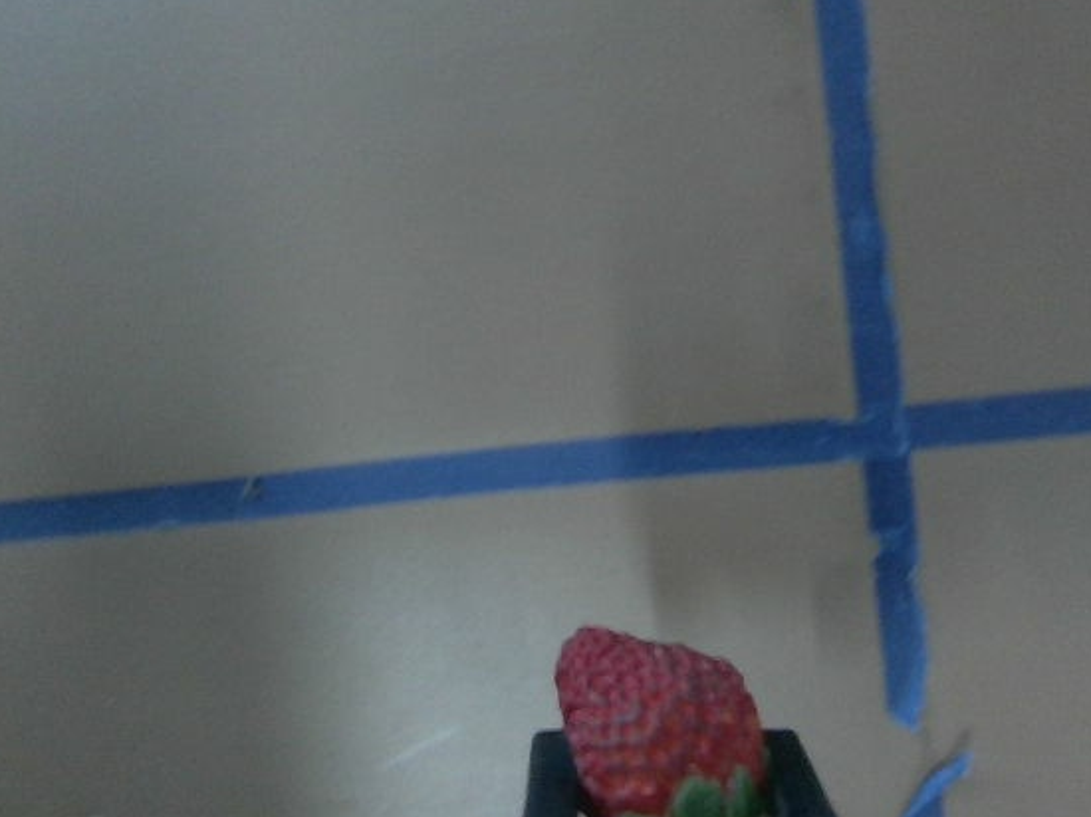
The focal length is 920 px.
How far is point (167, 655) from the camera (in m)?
0.210
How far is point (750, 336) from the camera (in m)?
0.192
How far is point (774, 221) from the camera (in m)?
0.190
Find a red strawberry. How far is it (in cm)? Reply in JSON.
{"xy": [657, 748], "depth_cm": 13.6}
